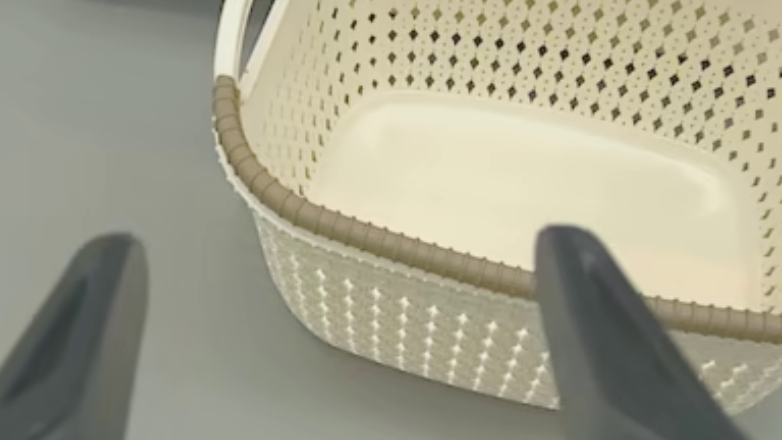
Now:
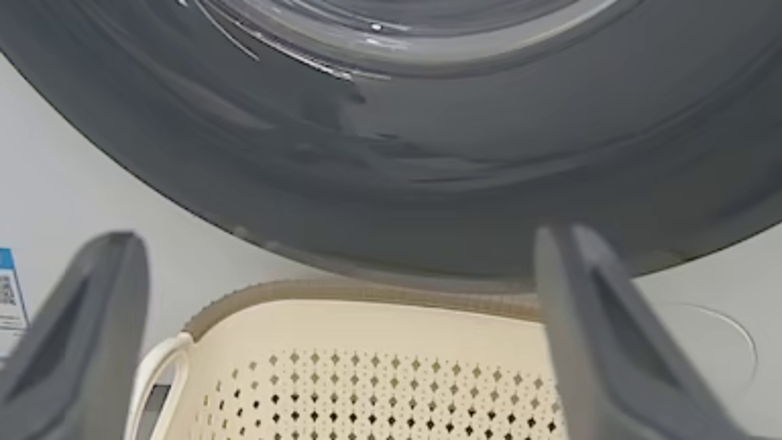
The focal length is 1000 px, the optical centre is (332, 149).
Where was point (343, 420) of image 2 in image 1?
[466, 43]
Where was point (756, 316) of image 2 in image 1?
out of view
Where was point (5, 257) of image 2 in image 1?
out of view
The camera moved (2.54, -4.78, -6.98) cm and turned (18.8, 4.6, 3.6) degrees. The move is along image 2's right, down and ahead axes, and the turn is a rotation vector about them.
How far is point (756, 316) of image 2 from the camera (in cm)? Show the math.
Match in image 1: out of view, so can't triangulate
Depth: about 57.6 cm
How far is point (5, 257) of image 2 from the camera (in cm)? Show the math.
Match in image 1: out of view, so can't triangulate
Depth: about 60.5 cm
